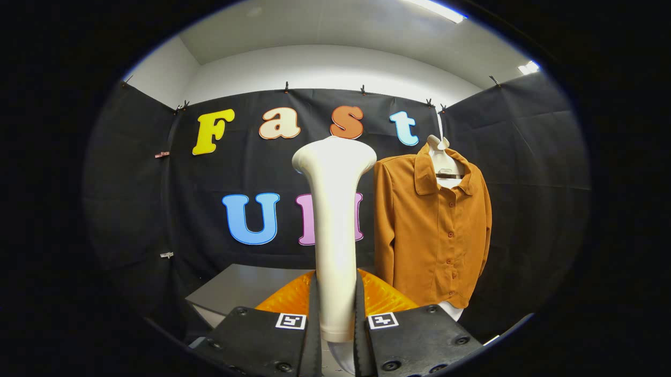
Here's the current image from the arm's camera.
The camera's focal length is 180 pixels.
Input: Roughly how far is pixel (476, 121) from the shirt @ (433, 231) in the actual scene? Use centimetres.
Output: Approximately 101.2 cm.
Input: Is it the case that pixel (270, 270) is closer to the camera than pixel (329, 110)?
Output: Yes.
